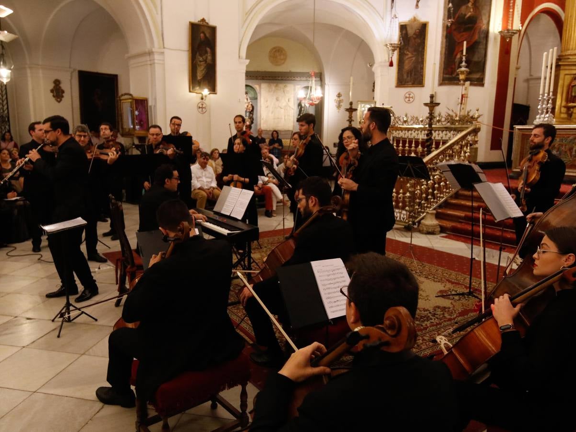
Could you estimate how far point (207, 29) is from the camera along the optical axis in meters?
10.5

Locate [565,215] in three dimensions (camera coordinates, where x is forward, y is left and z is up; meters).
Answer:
(3.29, -1.97, 0.00)

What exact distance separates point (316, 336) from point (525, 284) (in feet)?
4.35

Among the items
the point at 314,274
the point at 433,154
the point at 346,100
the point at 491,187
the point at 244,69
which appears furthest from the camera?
the point at 346,100

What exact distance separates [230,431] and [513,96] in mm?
13048

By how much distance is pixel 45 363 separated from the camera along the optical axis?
3413 mm

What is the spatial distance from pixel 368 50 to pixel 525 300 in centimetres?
1637

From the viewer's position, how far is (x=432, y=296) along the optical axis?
4865 millimetres

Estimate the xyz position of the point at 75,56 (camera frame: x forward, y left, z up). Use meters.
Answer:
(12.56, 5.91, 4.43)

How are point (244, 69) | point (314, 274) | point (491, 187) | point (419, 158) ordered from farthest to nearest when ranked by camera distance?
point (244, 69)
point (419, 158)
point (491, 187)
point (314, 274)

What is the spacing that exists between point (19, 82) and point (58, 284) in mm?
9435

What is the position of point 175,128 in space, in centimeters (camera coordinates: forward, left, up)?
(731, 181, 141)

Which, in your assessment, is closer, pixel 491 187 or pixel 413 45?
pixel 491 187

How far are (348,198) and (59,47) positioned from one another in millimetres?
11375

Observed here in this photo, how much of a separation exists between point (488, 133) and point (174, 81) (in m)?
8.11

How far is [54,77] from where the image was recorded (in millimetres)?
12262

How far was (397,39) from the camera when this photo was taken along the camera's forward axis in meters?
12.5

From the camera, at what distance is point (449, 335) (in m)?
3.94

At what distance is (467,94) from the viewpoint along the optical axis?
11553 millimetres

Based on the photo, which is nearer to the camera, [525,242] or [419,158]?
[525,242]

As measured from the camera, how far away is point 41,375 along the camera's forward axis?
10.7 ft

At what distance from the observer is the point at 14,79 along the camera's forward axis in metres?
12.2

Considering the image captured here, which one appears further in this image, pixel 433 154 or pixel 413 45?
pixel 413 45
